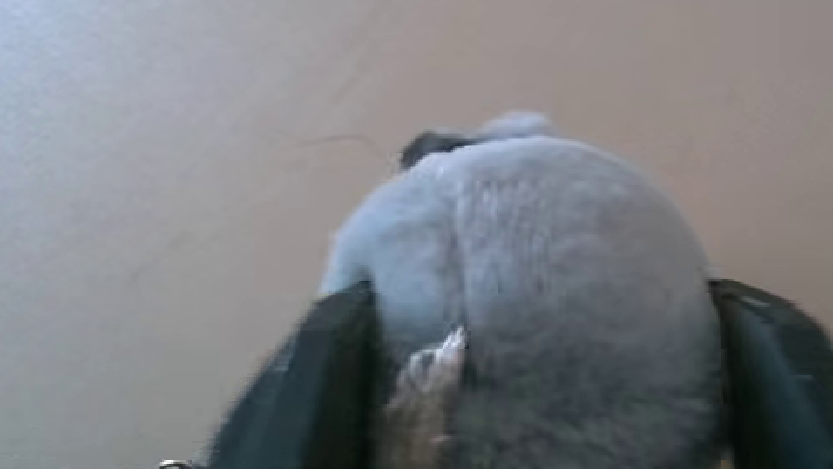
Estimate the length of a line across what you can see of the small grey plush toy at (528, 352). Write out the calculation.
Actual size ≈ 5.9 cm
Edge pixels: (380, 396), (711, 300)
Apparent size = √((711 − 380)² + (396 − 300)²) = 345 px
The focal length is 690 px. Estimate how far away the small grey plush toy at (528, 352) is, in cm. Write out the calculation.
Distance = focal length × actual size ÷ apparent size = 690 × 5.9 ÷ 345 = 11.8 cm
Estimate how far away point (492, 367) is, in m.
0.111
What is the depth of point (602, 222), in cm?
11.7
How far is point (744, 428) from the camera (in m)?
0.109
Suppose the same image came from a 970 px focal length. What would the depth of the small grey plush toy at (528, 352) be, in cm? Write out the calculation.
Distance = focal length × actual size ÷ apparent size = 970 × 5.9 ÷ 345 = 16.6 cm
